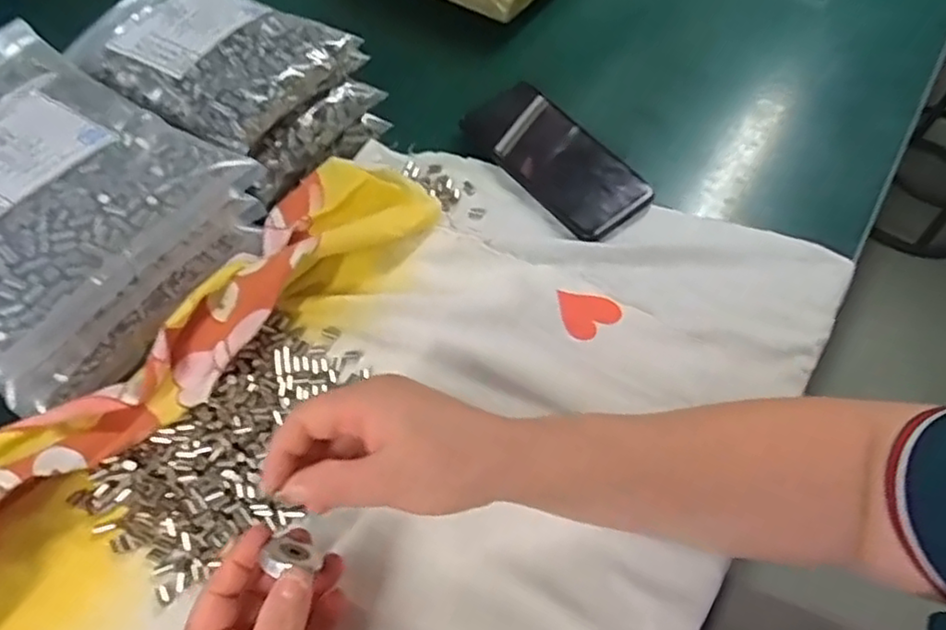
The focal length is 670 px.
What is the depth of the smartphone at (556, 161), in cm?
54.9
